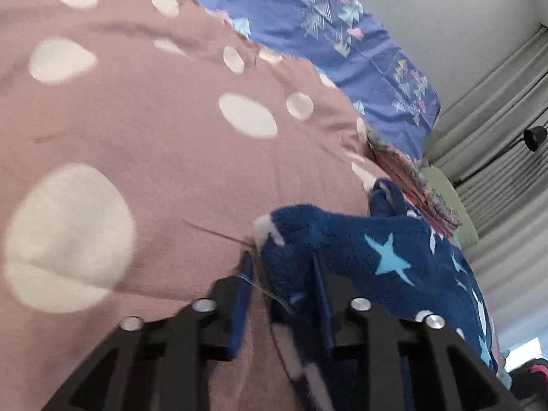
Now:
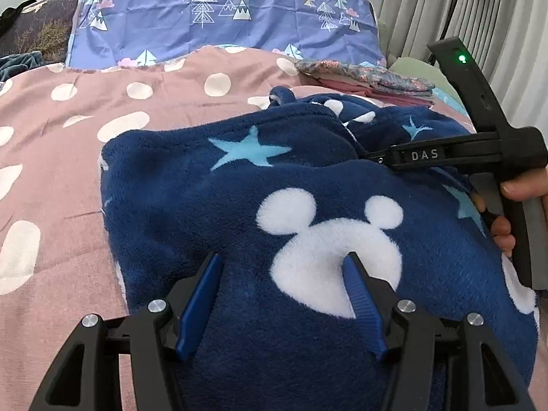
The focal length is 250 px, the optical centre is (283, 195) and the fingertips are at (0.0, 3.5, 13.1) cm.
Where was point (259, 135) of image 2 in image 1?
[394, 244]
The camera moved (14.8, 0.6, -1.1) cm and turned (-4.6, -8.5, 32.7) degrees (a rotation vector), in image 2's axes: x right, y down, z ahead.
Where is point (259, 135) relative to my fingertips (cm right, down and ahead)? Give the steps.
In image 1: (394, 244)
Lens distortion: too large to triangulate
Depth by eye ≈ 17.9 cm
Right of the camera = (x - centre x) · depth / focal length = (259 - 283) · 17.9 / 250 = -1.7 cm
Down from the camera = (y - centre y) · depth / focal length = (135 - 195) · 17.9 / 250 = -4.3 cm
From the fingertips = (right, down, depth) - fingertips = (-1.7, -4.3, 17.9) - (0.0, 3.5, 13.1) = (-1.7, -7.8, 4.8) cm
Is that point where the fingertips would close? no
